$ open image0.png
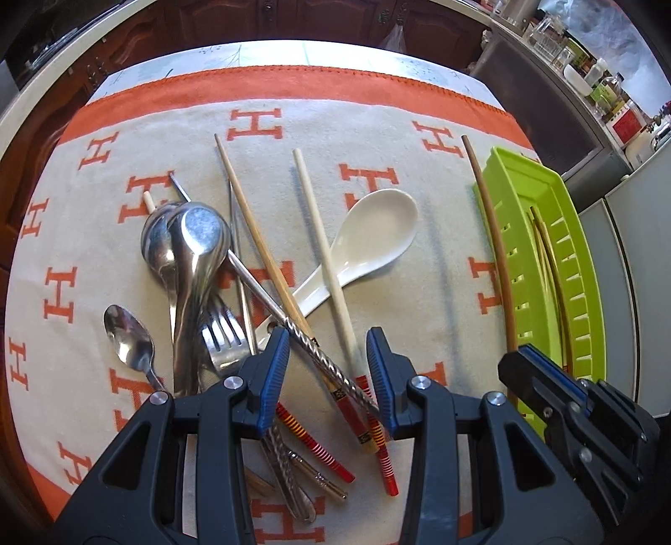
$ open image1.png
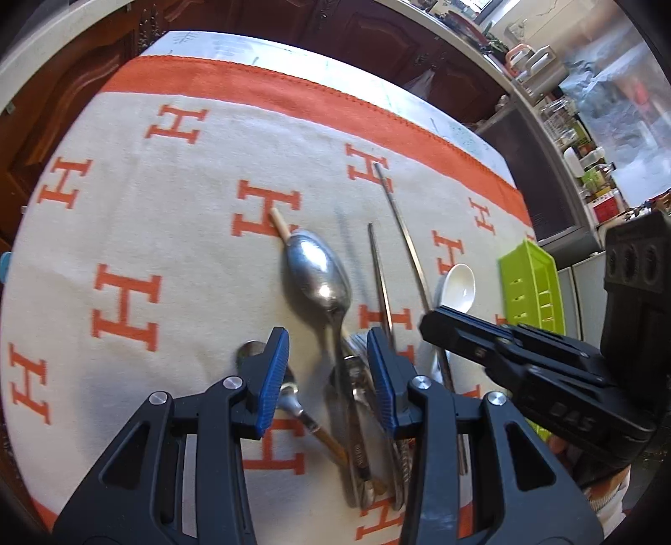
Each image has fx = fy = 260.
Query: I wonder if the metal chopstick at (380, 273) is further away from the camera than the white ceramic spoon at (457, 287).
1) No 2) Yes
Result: 1
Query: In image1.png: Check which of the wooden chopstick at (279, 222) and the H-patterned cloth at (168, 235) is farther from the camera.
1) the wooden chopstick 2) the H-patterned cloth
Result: 1
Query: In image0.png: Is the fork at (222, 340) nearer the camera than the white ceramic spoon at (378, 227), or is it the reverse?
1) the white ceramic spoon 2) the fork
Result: 2
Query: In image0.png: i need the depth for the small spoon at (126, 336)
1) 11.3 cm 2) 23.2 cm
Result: 1
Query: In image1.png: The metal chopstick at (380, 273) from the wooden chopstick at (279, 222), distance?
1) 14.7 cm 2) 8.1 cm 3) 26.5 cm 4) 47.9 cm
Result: 2
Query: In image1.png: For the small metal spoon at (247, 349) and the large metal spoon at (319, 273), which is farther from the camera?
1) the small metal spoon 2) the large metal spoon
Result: 2
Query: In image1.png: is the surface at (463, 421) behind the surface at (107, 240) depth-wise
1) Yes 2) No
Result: 2
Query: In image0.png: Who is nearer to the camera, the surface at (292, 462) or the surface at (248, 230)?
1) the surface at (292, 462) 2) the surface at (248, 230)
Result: 1
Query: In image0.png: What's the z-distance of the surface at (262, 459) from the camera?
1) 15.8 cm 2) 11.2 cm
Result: 2
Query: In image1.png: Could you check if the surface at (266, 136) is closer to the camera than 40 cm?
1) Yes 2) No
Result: 1
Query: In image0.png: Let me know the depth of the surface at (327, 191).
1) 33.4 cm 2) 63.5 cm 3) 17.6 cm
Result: 3
